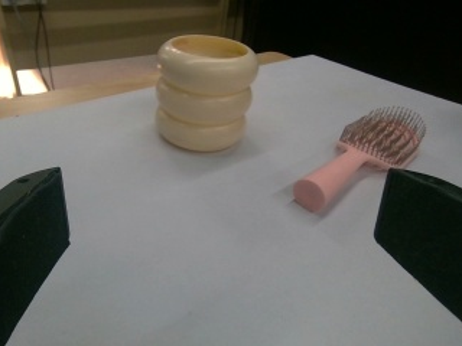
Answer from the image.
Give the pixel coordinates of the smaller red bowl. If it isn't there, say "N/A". N/A
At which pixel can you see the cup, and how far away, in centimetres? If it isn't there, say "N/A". (207, 94), 29.3 centimeters
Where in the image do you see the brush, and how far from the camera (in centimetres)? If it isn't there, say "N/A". (363, 153), 31.8 centimeters
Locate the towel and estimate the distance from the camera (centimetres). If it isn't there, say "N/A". N/A
